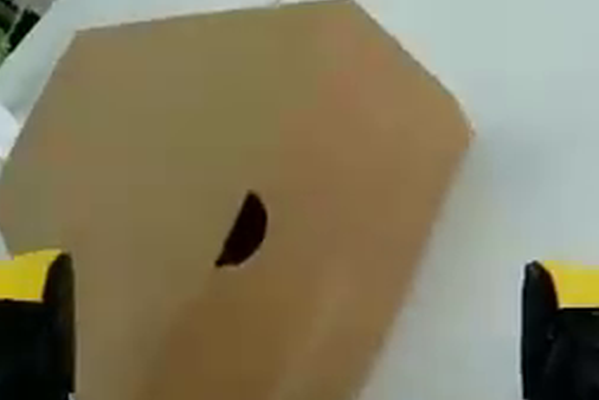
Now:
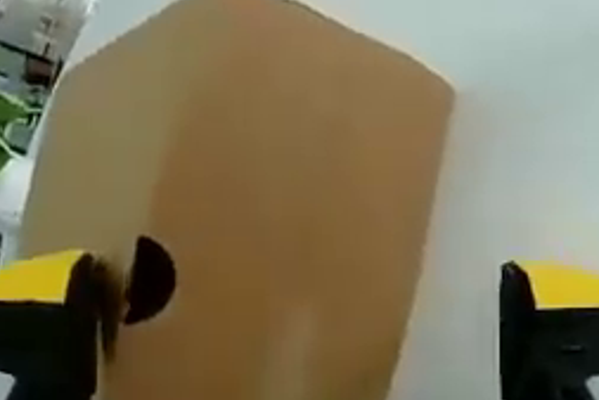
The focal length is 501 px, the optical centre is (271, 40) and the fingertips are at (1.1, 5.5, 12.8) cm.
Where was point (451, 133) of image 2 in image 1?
[463, 166]
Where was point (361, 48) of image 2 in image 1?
[422, 80]
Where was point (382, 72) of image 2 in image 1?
[431, 103]
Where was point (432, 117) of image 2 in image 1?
[454, 146]
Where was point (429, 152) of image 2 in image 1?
[447, 176]
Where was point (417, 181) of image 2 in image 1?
[434, 197]
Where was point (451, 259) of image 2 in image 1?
[447, 270]
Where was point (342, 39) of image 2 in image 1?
[408, 70]
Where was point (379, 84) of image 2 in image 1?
[425, 111]
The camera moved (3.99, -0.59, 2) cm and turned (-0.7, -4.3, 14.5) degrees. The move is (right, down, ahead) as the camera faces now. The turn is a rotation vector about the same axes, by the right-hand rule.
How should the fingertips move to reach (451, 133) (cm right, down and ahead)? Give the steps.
Match in image 1: (463, 166)
Lens distortion: too large to triangulate
Depth ~ 15.6 cm
Right of the camera ~ 5.9 cm
Down from the camera ~ 3.1 cm
From the fingertips = (right, down, depth) - fingertips = (5.9, 3.1, 15.6) - (1.1, 5.5, 12.8) = (4.8, -2.4, 2.8) cm
Is that point where the fingertips would close? no
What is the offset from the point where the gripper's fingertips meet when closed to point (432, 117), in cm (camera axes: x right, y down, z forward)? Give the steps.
Match in image 1: (454, 146)
Lens distortion: too large to triangulate
Depth ~ 15.2 cm
Right of the camera ~ 5.1 cm
Down from the camera ~ 2.4 cm
From the fingertips = (right, down, depth) - fingertips = (5.1, 2.4, 15.2) - (1.1, 5.5, 12.8) = (4.0, -3.1, 2.4) cm
Is that point where the fingertips would close? no
